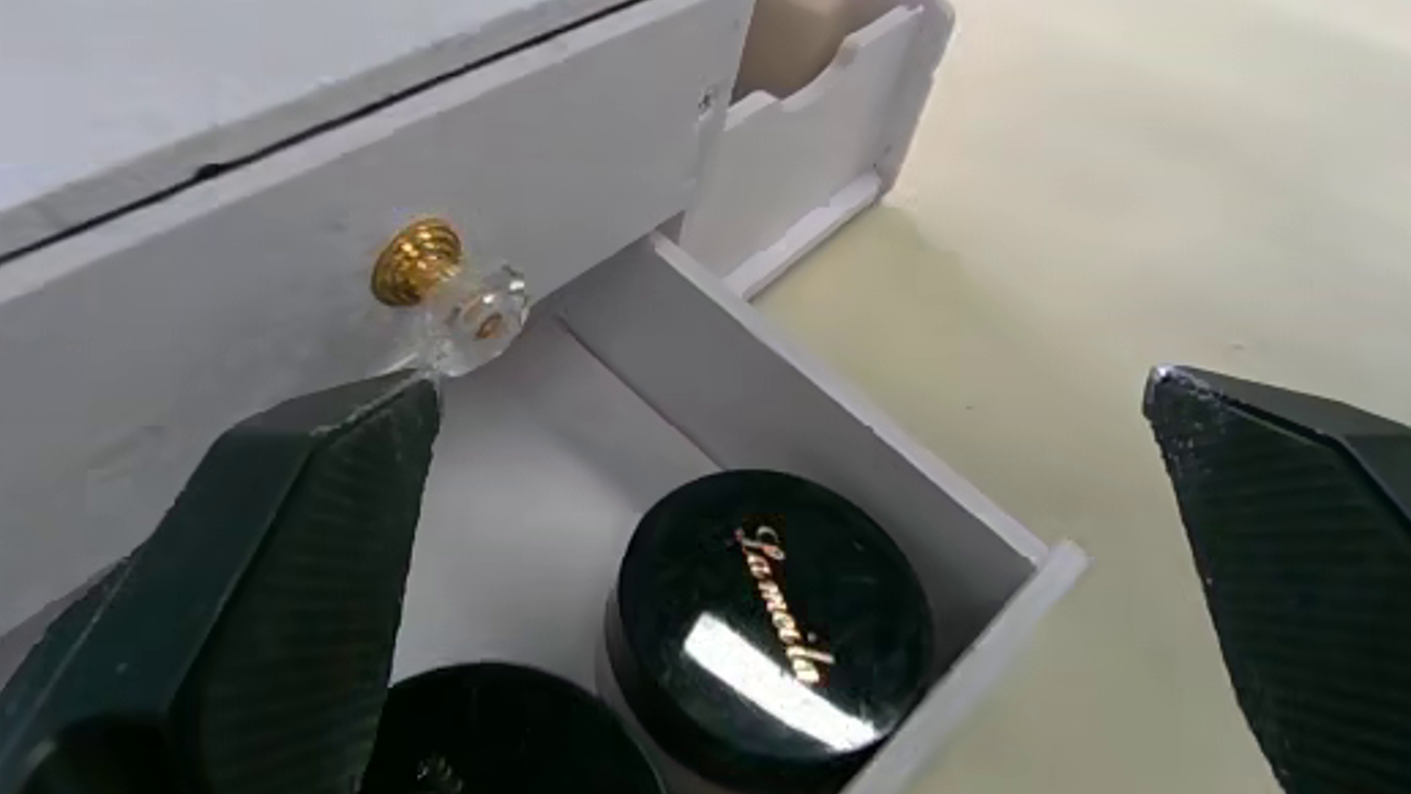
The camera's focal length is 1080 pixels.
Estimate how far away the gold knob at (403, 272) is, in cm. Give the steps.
Actual size ≈ 1.4 cm
Opposite edges: (375, 297), (454, 229)
Size in the image = √((454 − 375)² + (297 − 229)²) = 104 px
Depth = focal length × actual size ÷ size in the image = 1080 × 1.4 ÷ 104 = 14.5 cm
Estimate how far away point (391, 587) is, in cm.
8.7
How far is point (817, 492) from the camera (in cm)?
19.1
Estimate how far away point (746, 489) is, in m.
0.189
